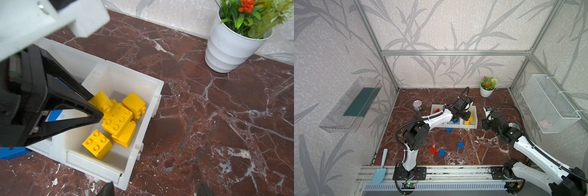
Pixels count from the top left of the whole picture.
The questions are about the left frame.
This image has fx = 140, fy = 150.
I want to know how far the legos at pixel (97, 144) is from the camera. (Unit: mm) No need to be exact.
around 229 millimeters
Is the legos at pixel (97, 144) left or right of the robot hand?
left
